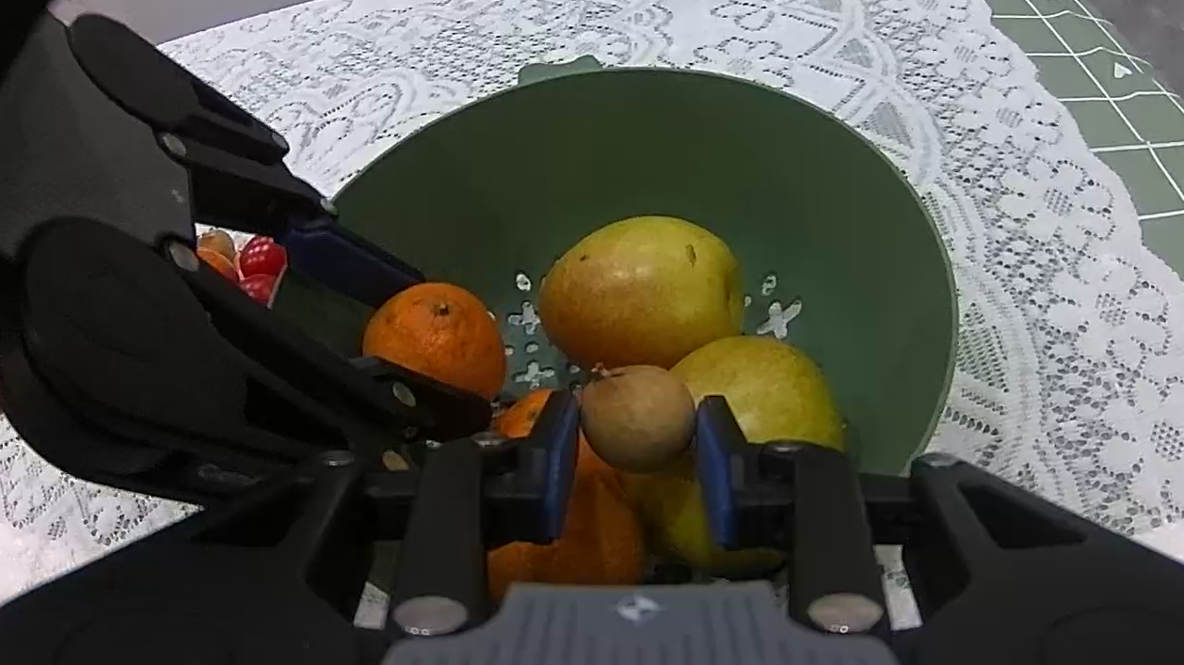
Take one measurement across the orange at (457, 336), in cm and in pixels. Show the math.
Physical size ~ 4.0 cm
Edge pixels: (378, 309), (503, 353)
Apparent size = sqrt((503 - 378)**2 + (353 - 309)**2) = 133 px
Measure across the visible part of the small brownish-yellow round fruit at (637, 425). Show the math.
Physical size ~ 2.2 cm
Edge pixels: (637, 365), (637, 472)
Apparent size = 472 - 365 = 107 px
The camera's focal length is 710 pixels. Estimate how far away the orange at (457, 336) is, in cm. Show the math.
Depth = focal length * physical size / apparent size = 710 * 4.0 / 133 = 21.4 cm
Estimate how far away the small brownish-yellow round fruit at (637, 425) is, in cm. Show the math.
Depth = focal length * physical size / apparent size = 710 * 2.2 / 107 = 14.6 cm
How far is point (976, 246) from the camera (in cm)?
28.1
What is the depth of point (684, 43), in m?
0.42
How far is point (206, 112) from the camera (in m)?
0.16
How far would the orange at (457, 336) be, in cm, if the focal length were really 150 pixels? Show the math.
Depth = focal length * physical size / apparent size = 150 * 4.0 / 133 = 4.5 cm
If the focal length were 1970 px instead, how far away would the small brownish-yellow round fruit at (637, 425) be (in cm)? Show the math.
Depth = focal length * physical size / apparent size = 1970 * 2.2 / 107 = 40.5 cm
